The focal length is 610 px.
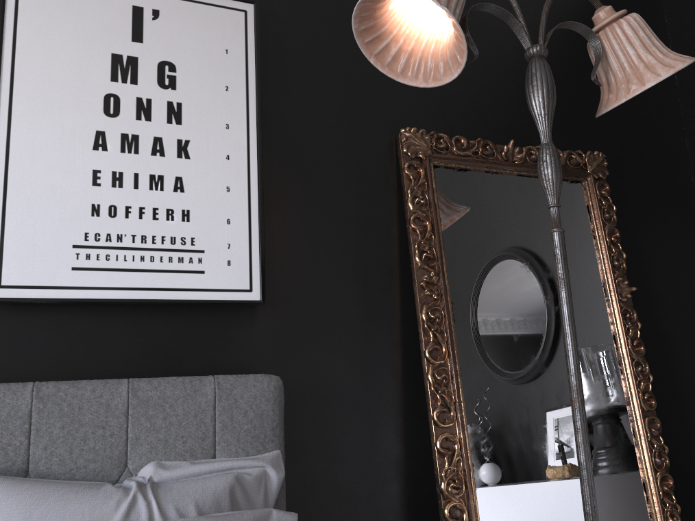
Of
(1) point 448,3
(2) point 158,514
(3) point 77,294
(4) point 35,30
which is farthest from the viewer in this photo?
(4) point 35,30

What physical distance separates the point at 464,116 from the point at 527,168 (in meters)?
0.33

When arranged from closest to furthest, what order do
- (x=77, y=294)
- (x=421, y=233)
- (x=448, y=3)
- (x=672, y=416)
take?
(x=448, y=3)
(x=77, y=294)
(x=421, y=233)
(x=672, y=416)

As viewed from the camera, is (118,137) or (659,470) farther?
(659,470)

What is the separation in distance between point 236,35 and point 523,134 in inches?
48.4

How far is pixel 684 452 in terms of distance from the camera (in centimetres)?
251

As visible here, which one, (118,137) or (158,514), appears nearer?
(158,514)

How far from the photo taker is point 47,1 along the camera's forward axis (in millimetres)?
1876

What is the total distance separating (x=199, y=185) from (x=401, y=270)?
77cm

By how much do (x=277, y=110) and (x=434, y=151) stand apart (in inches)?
24.0

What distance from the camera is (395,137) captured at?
231cm

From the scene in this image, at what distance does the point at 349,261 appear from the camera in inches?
83.7

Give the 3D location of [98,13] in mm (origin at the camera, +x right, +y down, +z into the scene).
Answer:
(-784, -779, 1929)

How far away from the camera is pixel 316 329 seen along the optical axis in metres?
2.03

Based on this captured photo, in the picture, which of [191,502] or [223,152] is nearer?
[191,502]

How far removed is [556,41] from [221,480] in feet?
7.63

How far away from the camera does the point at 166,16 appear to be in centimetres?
201

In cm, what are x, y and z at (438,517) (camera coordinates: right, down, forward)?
(31, 87, 204)

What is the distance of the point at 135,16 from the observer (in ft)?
6.47

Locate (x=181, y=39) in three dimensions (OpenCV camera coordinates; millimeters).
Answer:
(-545, -728, 2015)

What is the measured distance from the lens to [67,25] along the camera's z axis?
188cm

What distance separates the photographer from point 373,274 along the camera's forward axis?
7.05 feet

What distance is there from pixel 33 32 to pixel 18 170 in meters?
0.44
